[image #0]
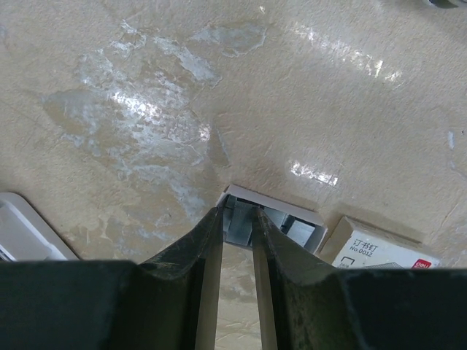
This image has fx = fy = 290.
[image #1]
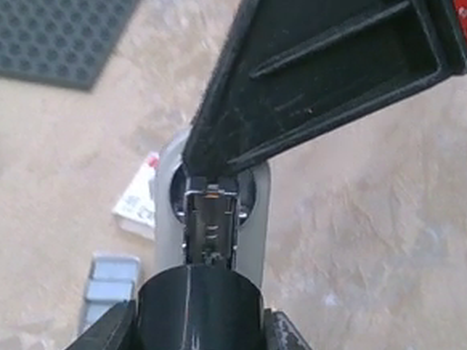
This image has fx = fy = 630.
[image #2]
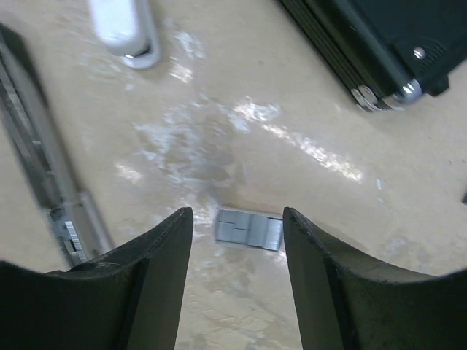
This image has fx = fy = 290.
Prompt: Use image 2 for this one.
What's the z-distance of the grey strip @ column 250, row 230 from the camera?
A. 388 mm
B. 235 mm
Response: B

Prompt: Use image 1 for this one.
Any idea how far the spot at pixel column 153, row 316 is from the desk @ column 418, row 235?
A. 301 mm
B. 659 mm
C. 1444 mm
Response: A

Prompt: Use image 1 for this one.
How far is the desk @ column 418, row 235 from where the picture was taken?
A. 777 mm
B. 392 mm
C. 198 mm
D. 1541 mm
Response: B

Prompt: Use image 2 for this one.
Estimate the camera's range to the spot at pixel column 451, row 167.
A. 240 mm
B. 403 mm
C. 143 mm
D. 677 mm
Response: A

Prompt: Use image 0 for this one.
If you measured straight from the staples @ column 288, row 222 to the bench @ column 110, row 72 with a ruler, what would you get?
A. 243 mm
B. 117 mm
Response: B

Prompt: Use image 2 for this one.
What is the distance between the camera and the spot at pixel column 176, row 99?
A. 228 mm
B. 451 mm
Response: A

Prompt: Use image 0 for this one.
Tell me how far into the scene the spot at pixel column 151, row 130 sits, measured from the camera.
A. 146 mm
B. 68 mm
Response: A

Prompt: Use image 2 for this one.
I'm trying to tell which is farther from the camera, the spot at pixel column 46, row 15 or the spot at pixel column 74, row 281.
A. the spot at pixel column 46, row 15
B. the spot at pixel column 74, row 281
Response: A

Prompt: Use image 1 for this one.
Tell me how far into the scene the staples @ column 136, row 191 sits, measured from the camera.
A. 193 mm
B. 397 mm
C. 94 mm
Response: B

